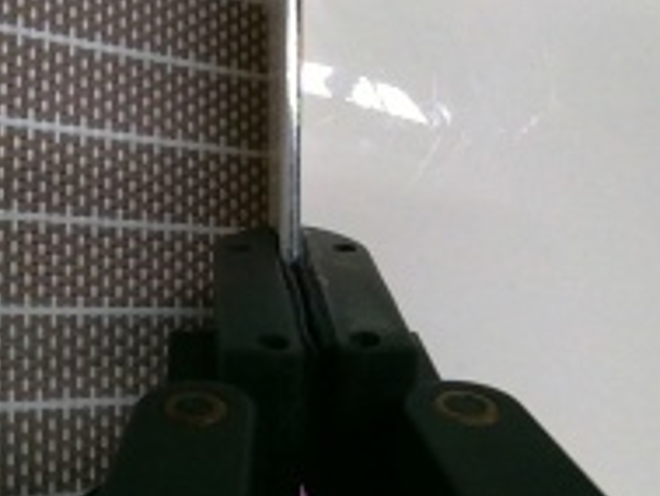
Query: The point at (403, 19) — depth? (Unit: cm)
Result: 13.5
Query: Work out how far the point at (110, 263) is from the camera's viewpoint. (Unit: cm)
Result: 10.5
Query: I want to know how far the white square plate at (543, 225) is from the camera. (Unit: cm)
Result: 15.7
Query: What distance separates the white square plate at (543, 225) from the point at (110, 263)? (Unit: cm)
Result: 9.0
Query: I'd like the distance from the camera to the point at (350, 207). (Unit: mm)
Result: 124
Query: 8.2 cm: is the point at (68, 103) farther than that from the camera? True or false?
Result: true
